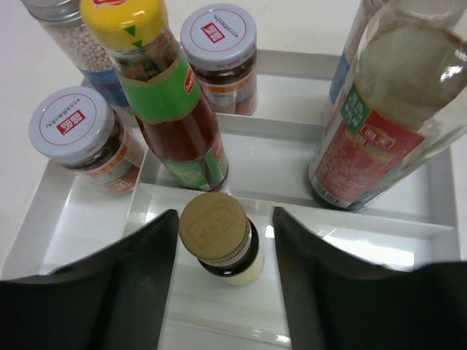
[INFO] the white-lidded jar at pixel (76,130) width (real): 5.6 cm
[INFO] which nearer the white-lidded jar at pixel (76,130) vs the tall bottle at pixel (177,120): The tall bottle
